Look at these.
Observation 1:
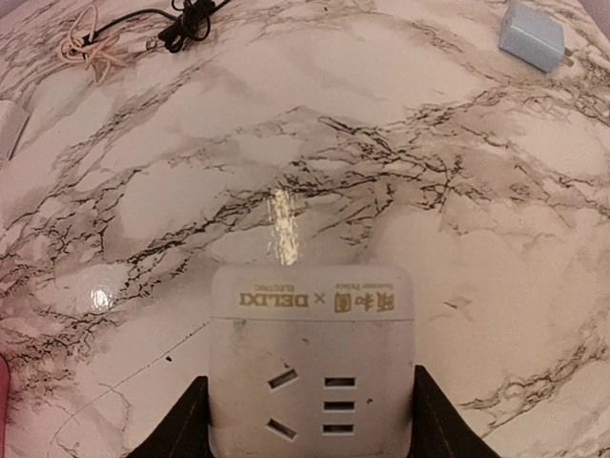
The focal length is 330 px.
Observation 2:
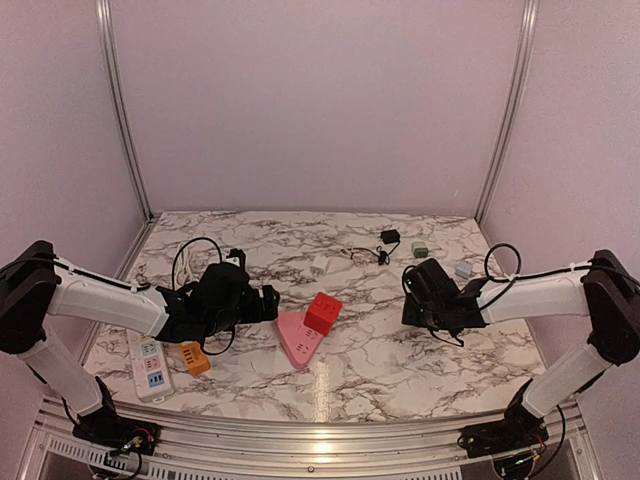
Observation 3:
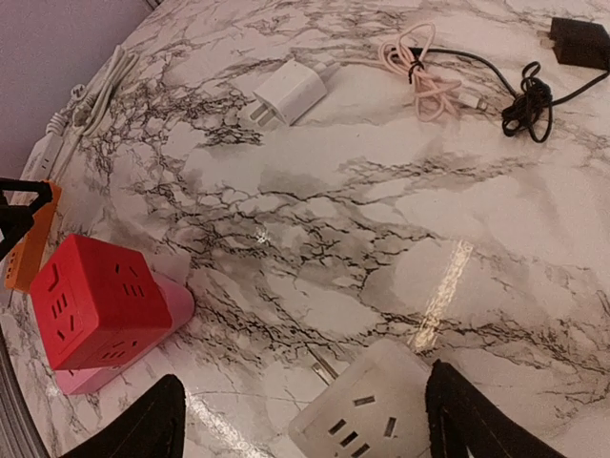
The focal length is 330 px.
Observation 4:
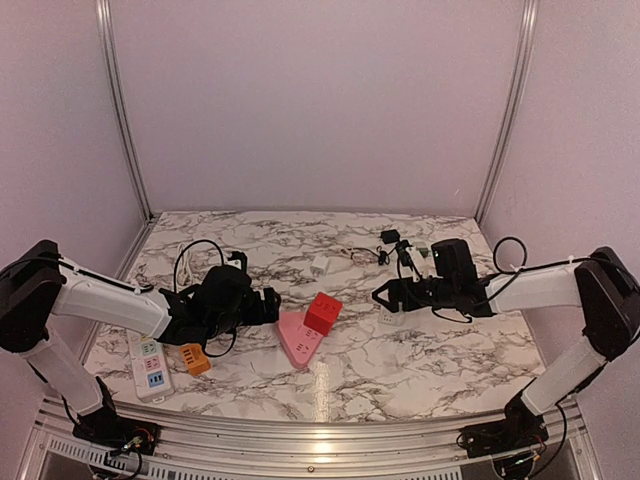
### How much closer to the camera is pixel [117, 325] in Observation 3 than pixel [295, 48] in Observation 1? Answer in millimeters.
42 mm

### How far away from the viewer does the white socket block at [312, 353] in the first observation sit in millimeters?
77 mm

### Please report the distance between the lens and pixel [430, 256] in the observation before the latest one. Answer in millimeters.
172 mm

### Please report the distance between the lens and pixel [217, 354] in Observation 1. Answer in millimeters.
79 mm

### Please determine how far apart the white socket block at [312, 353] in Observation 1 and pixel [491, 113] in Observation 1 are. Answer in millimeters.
171 mm

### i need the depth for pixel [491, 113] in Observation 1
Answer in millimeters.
163 mm

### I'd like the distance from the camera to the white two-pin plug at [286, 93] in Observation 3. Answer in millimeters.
232 mm

